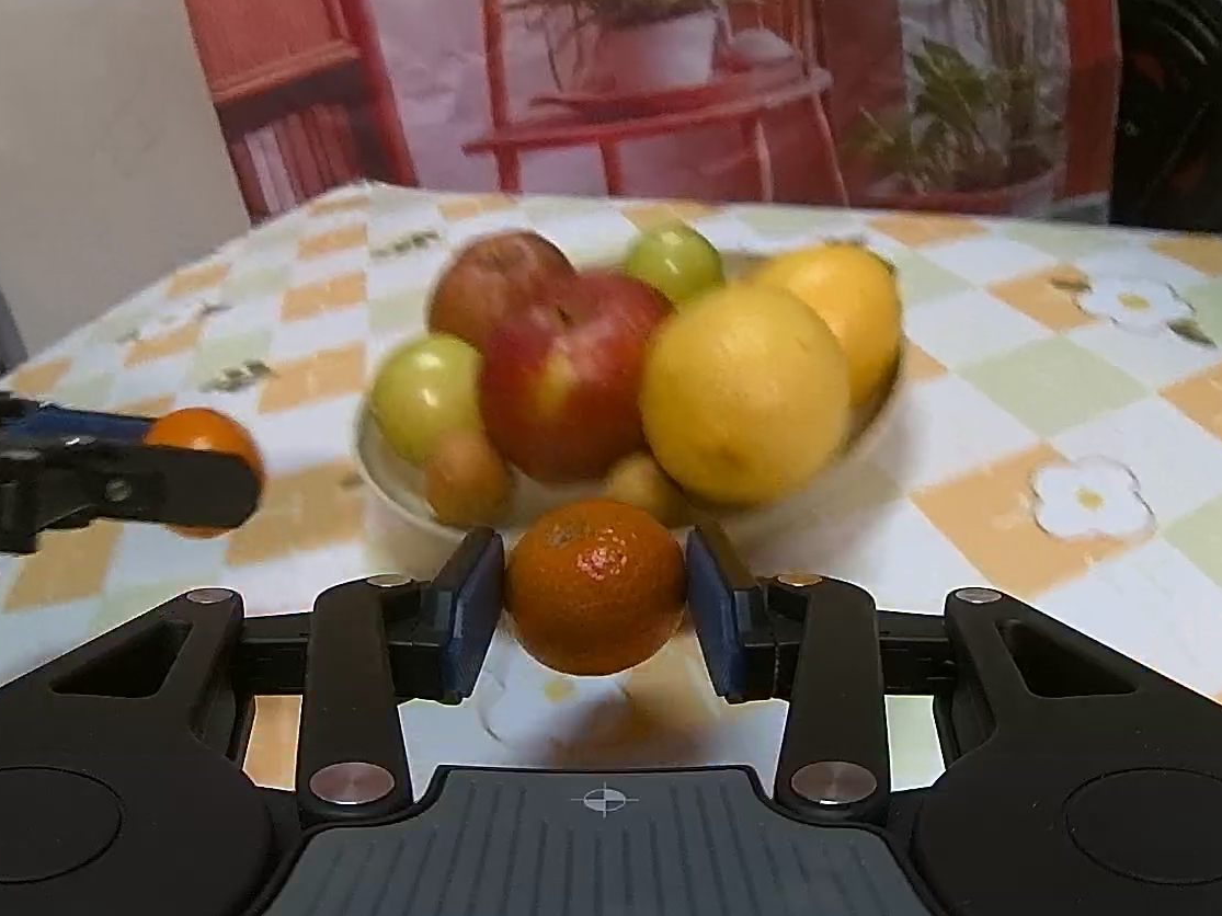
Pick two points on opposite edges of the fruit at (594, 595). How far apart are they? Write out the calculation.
Actual span ≈ 3.1 cm
Endpoints: (594, 499), (594, 675)
Span in pixels = 675 - 499 = 176 px
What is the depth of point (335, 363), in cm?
39.4
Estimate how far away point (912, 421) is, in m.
0.27
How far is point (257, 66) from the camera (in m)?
0.84
